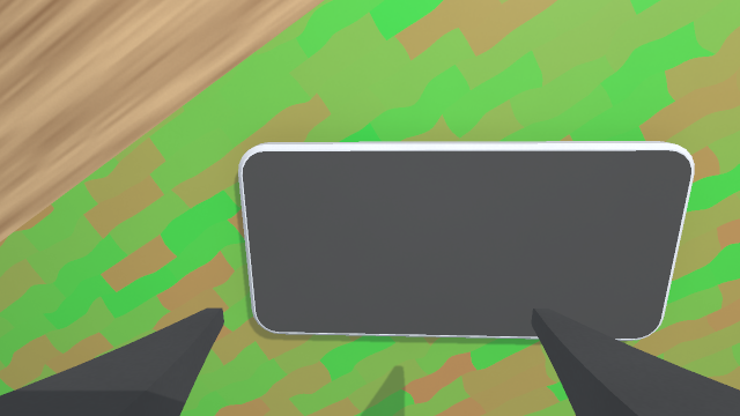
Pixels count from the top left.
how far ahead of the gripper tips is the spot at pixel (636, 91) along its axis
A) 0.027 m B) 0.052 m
B)
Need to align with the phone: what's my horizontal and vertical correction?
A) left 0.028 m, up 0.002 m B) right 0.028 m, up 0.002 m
B)
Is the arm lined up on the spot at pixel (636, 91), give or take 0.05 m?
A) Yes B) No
B)
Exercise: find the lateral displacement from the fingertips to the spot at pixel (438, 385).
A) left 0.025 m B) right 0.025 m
B)
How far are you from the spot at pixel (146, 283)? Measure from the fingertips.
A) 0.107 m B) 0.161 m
A)
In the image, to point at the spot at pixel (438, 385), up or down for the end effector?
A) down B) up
A)
